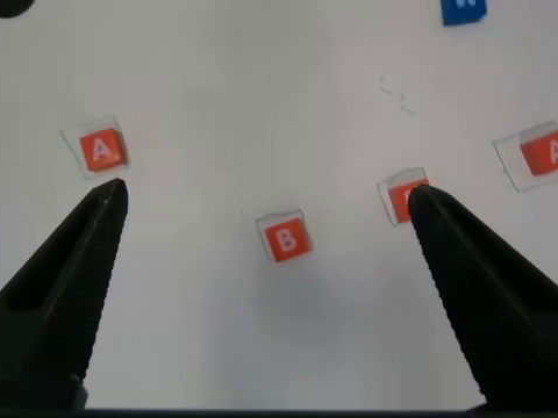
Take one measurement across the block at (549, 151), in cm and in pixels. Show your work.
True span ≈ 3.0 cm
Opposite edges: (543, 136), (556, 170)
Span in the image = √((556 - 543)² + (170 - 136)²) = 36 px
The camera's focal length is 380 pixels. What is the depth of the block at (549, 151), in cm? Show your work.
Distance from the camera = focal length · true span / span in the image = 380 · 3.0 / 36 = 31.7 cm
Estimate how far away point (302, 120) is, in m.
0.327
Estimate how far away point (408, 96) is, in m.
0.325
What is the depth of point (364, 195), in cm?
32.3
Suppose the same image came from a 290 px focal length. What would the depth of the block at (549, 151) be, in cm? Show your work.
Distance from the camera = focal length · true span / span in the image = 290 · 3.0 / 36 = 24.2 cm
